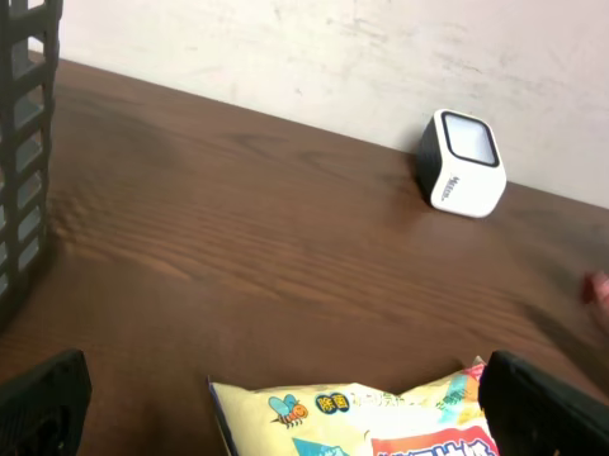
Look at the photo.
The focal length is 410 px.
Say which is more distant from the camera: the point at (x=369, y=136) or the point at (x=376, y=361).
the point at (x=369, y=136)

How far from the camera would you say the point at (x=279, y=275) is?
approximately 13.3 inches

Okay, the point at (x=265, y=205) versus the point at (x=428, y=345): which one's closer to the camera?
the point at (x=428, y=345)

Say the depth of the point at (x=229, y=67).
approximately 21.2 inches

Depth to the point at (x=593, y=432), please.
approximately 2.5 inches

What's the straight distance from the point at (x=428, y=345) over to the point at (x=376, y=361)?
approximately 2.1 inches

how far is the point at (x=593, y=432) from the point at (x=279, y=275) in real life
approximately 11.1 inches

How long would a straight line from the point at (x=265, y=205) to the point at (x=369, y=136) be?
approximately 10.1 inches

